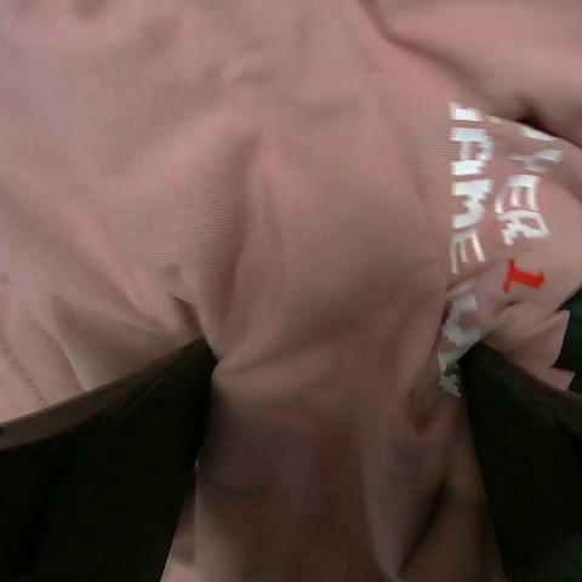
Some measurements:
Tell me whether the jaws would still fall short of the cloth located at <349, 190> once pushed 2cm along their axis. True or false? false
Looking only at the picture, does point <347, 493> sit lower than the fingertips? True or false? true
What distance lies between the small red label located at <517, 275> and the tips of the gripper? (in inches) 2.3in
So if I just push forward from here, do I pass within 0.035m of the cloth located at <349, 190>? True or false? false
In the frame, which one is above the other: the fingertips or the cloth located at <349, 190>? the cloth located at <349, 190>
